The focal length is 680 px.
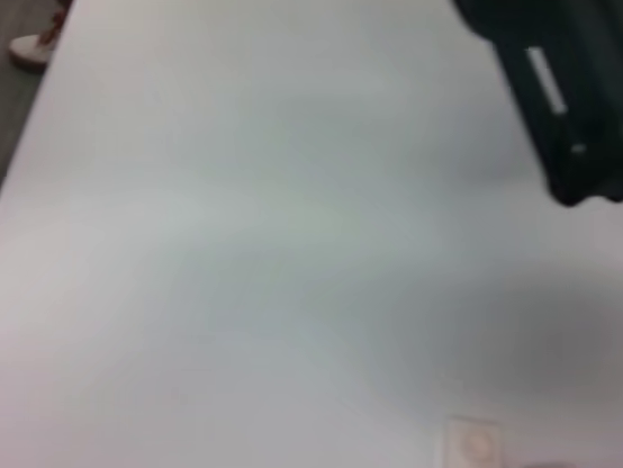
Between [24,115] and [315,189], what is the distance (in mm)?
1258

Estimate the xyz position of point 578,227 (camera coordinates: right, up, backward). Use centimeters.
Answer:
(10.5, 0.2, -27.0)

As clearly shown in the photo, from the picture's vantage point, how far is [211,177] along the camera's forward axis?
283 millimetres

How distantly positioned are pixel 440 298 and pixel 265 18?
7.32 inches

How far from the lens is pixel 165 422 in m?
0.216

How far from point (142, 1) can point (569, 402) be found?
0.928 ft

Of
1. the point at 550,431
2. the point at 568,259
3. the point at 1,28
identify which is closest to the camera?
the point at 550,431

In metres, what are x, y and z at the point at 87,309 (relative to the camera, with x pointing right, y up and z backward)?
(-0.079, -0.027, -0.241)

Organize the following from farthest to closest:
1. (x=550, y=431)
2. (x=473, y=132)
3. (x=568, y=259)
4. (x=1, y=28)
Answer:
(x=1, y=28), (x=473, y=132), (x=568, y=259), (x=550, y=431)

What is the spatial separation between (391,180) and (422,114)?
0.147 feet

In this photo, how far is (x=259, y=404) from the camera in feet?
0.724

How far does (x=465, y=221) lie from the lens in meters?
0.272

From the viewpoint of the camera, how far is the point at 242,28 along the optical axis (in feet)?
1.143

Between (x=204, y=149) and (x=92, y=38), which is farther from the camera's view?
(x=92, y=38)

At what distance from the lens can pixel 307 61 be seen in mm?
333

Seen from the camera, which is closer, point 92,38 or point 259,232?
point 259,232

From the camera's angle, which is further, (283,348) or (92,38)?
(92,38)

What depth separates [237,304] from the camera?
0.244 metres

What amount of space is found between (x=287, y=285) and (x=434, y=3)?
197mm

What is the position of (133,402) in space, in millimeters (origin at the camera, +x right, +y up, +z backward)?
(-57, -54, -220)

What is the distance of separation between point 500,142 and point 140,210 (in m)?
0.157

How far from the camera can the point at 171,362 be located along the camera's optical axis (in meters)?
0.229

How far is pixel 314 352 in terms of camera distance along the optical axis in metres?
0.233
